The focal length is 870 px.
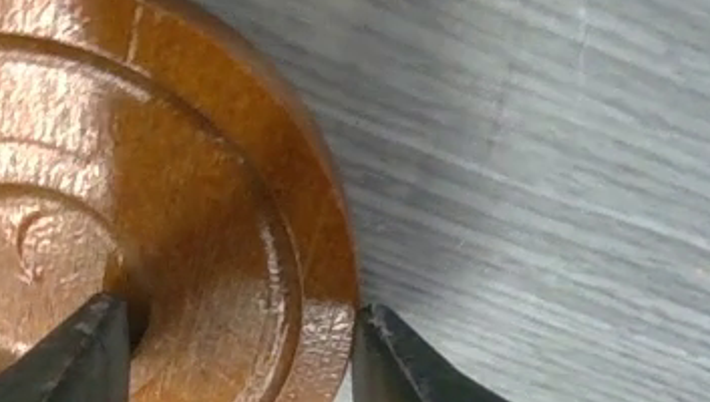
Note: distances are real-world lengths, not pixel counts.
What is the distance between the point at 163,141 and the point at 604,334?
85 millimetres

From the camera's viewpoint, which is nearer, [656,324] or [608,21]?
[608,21]

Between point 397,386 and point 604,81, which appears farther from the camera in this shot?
point 604,81

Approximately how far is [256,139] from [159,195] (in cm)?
1.8

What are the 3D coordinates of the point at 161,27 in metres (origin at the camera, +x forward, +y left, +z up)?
(0.120, 0.027, 0.024)

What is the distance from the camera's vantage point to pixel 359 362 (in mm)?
141

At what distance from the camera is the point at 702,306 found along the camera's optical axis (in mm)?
157

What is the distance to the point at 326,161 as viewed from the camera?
0.134 metres

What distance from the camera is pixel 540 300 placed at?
155mm

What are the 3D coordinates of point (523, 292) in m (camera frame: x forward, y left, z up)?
(0.154, -0.029, -0.016)

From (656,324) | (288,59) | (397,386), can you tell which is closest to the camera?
(397,386)

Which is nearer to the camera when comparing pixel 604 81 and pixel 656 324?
pixel 604 81

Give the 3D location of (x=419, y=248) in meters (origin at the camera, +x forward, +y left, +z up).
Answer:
(0.148, -0.010, -0.008)

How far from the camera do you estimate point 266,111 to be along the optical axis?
0.415 feet

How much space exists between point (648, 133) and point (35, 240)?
9.8 cm

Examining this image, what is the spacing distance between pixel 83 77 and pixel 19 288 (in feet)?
0.131

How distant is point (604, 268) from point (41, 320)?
0.096 meters

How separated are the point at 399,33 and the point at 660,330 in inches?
2.87

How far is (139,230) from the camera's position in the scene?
135 mm

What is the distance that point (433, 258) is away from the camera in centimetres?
14.9

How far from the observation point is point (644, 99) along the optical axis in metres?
0.138

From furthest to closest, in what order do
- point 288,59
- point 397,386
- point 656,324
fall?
point 656,324 > point 288,59 > point 397,386

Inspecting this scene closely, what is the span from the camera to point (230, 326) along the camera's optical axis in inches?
5.64
